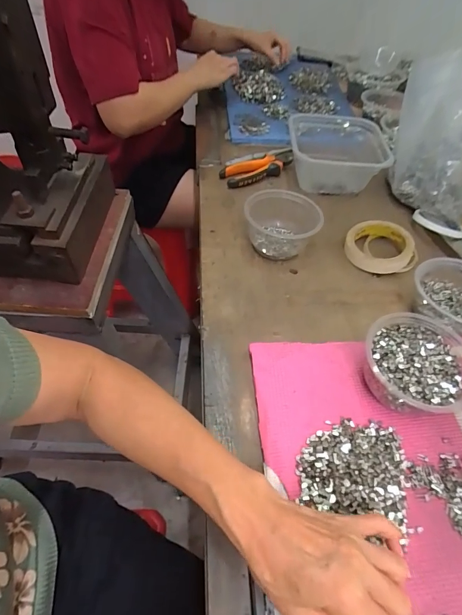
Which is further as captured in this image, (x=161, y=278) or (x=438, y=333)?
(x=161, y=278)

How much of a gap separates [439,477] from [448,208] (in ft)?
1.480

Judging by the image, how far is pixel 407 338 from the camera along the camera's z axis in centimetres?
39.6

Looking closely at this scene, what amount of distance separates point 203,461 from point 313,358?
0.196 metres

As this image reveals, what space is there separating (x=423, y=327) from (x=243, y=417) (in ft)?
0.747

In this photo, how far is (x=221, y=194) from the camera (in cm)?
64.2

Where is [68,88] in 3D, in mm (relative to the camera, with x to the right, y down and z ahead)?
(-355, -479, 779)

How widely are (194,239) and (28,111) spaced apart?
895mm

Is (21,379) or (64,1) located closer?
(21,379)

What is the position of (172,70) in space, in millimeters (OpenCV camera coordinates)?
(-148, -600, 900)

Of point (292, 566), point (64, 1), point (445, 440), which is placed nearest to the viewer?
point (292, 566)

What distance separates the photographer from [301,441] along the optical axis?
369 mm

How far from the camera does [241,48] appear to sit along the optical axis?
0.966 m

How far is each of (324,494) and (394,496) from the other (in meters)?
0.067

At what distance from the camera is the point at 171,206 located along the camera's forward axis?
32.75 inches

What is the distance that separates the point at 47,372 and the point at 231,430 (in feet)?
0.636

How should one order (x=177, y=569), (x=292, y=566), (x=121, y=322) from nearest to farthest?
(x=292, y=566) → (x=177, y=569) → (x=121, y=322)

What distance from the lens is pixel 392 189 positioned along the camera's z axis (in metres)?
0.651

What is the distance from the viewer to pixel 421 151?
2.055ft

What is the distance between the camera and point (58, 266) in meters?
0.513

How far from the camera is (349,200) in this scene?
0.664m

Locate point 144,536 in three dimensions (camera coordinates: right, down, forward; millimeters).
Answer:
(-121, 321, 499)
